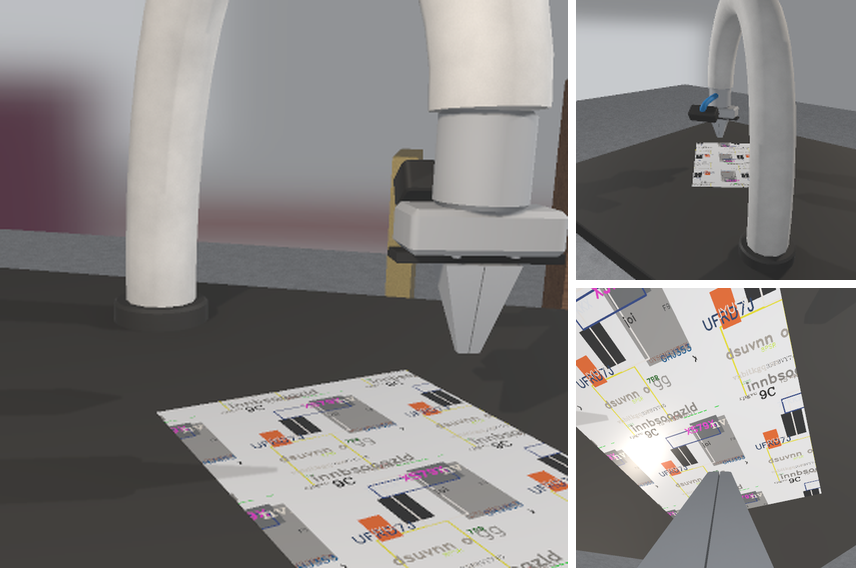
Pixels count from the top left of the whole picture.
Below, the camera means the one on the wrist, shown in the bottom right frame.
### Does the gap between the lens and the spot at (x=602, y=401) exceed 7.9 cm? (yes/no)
yes

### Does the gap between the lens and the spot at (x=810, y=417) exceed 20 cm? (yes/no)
no

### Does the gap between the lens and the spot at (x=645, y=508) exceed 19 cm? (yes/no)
yes

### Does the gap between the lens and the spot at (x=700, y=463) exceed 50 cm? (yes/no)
no

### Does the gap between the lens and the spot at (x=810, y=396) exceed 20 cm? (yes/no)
no

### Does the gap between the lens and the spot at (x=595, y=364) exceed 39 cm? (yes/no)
no

